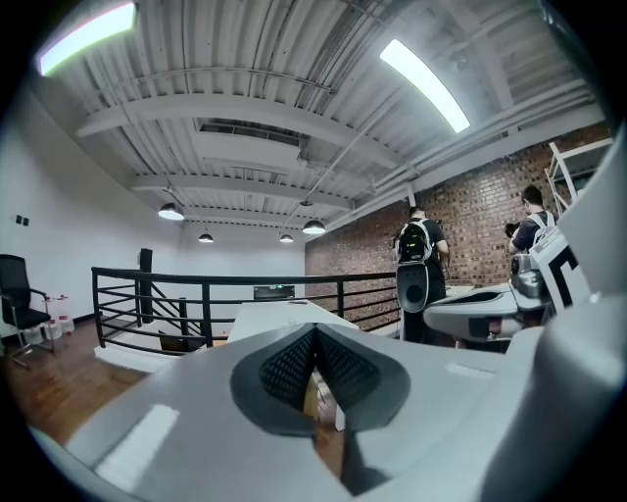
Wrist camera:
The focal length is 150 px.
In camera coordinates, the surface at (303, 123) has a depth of 142.8 cm.
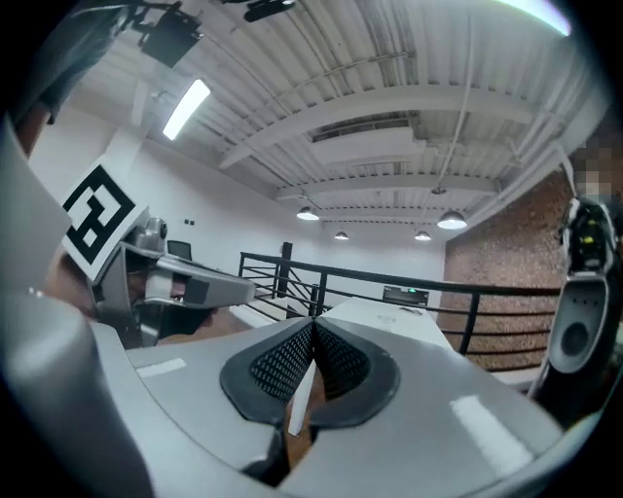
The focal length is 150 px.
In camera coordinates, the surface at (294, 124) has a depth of 167.3 cm.
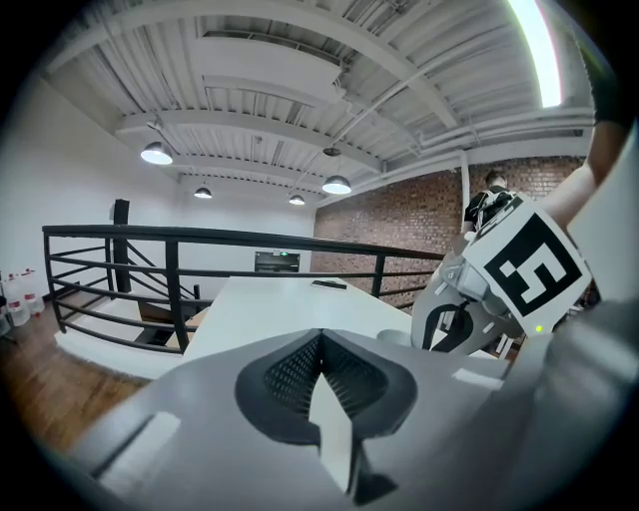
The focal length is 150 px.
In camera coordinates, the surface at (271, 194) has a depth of 531.6 cm.
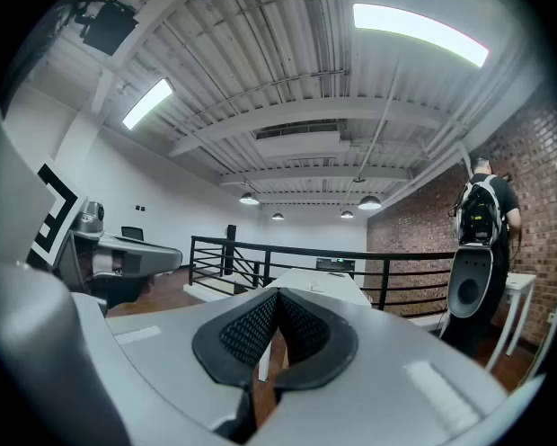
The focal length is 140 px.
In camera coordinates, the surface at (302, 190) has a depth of 528.0 cm.
